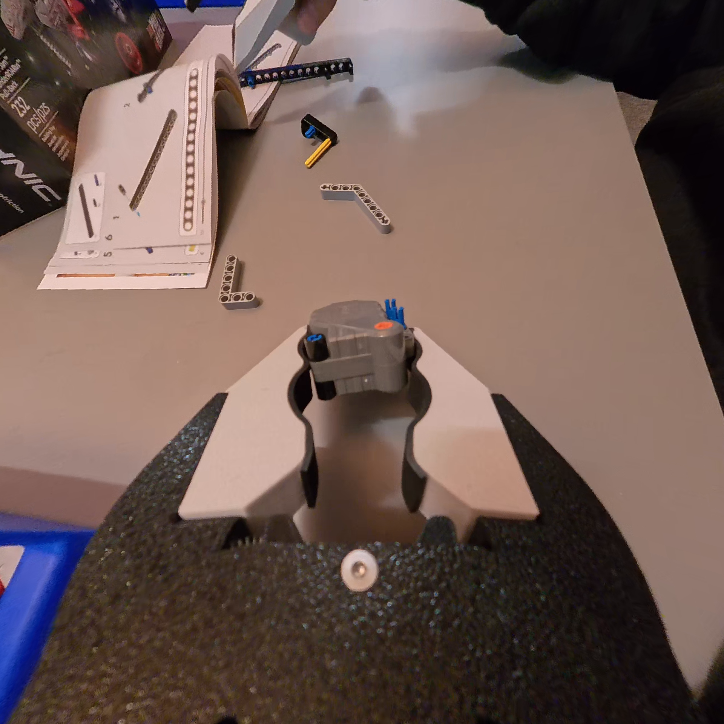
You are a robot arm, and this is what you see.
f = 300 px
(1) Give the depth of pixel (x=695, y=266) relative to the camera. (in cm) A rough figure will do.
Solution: 18
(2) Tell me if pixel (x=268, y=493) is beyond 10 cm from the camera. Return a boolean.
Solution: false
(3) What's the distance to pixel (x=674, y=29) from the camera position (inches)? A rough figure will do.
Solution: 9
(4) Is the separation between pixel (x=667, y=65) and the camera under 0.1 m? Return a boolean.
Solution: false
